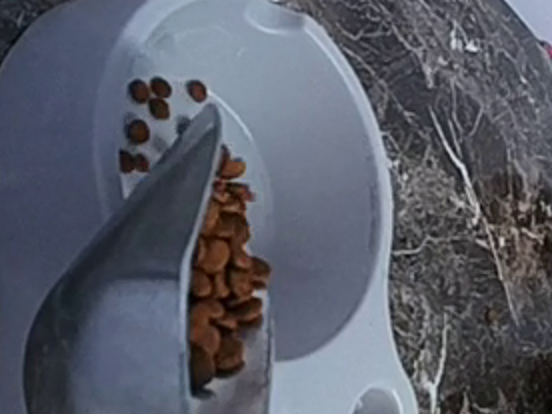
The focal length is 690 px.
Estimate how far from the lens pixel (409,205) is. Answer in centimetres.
Approximately 37.7 centimetres.
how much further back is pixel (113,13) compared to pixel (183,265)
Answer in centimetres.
by 9.0 centimetres
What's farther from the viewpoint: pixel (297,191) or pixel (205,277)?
Pixel (297,191).
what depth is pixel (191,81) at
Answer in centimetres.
Estimated at 26.1 centimetres.
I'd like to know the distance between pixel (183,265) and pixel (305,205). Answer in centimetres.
approx 17.5 centimetres
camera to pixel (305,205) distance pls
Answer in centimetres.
It's about 27.8 centimetres away.
